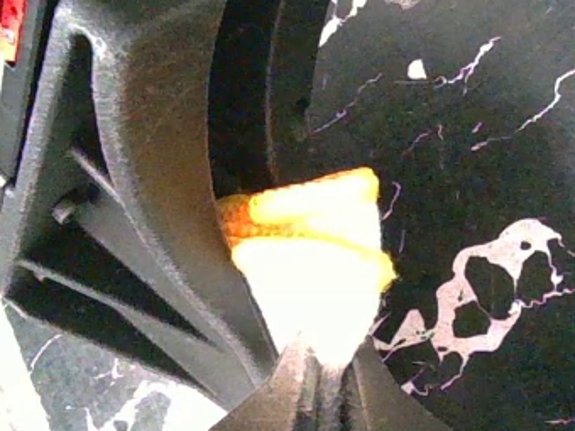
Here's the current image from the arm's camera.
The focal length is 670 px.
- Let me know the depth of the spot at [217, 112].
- It's 136 mm away.
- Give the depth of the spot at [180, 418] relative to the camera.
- 224 mm or so.
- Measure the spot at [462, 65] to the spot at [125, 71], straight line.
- Estimated: 112 mm.
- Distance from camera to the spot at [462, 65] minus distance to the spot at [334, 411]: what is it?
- It's 63 mm deeper.
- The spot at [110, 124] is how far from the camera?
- 94 mm.
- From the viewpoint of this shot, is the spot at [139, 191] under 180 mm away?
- yep
